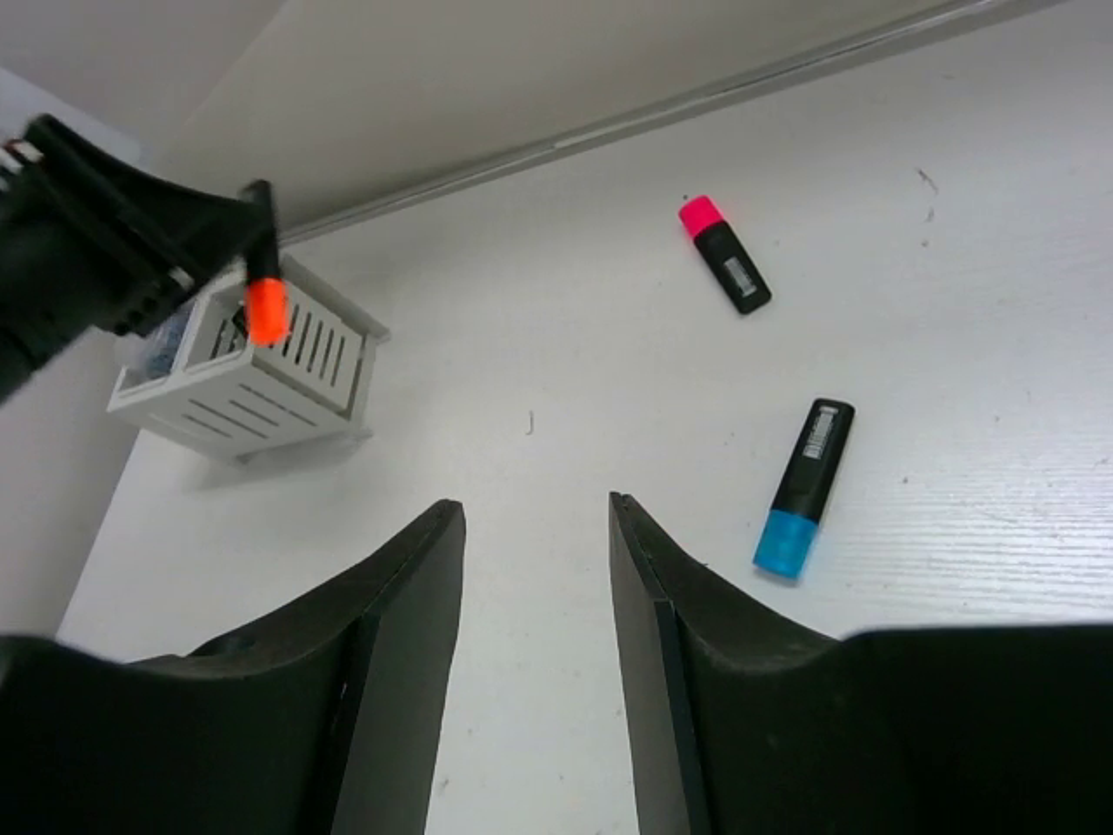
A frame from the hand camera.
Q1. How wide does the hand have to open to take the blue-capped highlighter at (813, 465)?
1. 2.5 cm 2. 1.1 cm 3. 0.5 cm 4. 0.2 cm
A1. 1

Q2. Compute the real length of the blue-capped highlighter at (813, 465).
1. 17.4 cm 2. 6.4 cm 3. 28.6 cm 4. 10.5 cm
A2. 4

